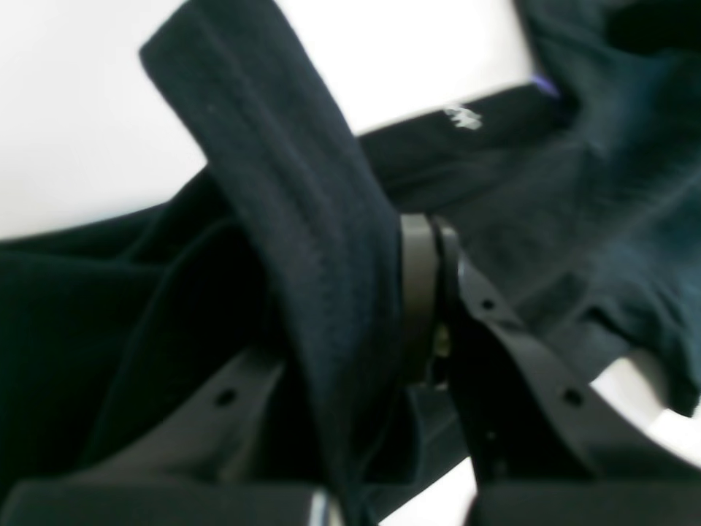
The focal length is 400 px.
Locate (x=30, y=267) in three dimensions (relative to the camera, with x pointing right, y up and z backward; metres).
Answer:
(-0.097, -0.002, -0.134)

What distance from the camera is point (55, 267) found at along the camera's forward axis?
0.135 metres

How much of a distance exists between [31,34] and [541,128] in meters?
0.236

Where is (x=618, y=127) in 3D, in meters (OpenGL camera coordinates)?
(0.171, 0.087, -0.233)

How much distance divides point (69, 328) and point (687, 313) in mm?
296

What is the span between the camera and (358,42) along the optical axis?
200 millimetres

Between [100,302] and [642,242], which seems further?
[642,242]

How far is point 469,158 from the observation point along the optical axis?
0.202 m

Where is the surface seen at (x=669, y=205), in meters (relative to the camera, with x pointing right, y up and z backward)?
(0.199, 0.036, -0.222)

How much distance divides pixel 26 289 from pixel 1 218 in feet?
0.132

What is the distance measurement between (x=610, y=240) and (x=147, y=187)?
230 mm

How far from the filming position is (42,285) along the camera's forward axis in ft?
0.439

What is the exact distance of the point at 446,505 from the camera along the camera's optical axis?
0.514ft

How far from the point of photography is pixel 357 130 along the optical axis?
0.191 meters

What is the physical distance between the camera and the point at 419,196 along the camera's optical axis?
0.182 meters

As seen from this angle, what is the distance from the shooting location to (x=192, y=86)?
0.081 metres

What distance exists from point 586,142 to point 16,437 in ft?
0.927

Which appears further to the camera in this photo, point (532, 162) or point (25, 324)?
point (532, 162)

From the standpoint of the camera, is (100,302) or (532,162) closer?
(100,302)

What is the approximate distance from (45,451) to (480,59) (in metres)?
0.252

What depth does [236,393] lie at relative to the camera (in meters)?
0.069
